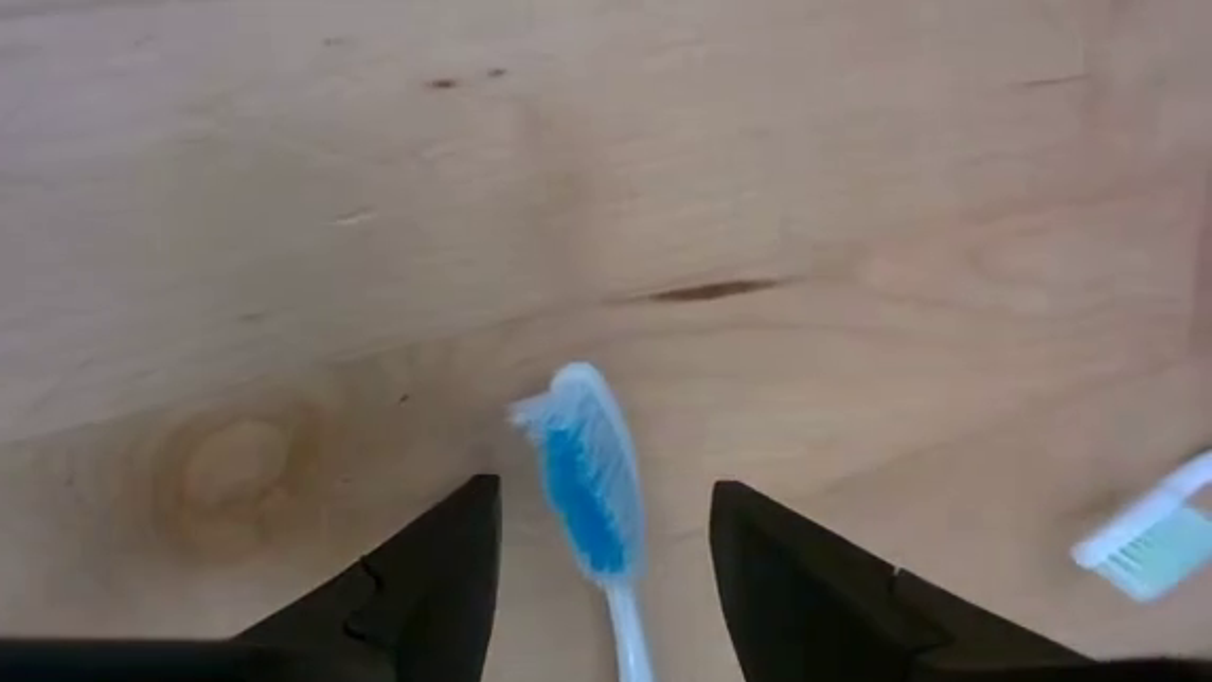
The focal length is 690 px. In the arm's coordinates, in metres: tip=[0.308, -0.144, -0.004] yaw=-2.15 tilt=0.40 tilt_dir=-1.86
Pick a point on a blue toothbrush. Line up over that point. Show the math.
Blue toothbrush: at (573, 424)
Where the gripper would land: (603, 507)
Error right in the picture: about -0.006 m
Error up in the picture: about 0.014 m
Picture right, in the arm's axes = (cos(yaw), sin(yaw)) = (cos(-2.15), sin(-2.15)) = (-0.547, -0.837)
Picture up, in the arm's axes = (-sin(yaw), cos(yaw)) = (0.837, -0.547)
Move = error right * picture right + error up * picture up = -0.006 * (-0.547, -0.837) + 0.014 * (0.837, -0.547) = (0.015, -0.003) m
Target = tip + move = (0.308, -0.144) + (0.015, -0.003) = (0.323, -0.147) m
Length of the move = sqrt(0.015^2 + (-0.003)^2) = 0.015 m
Lined up before the move (within 0.02 m)? 0.015 < 0.02, so yes
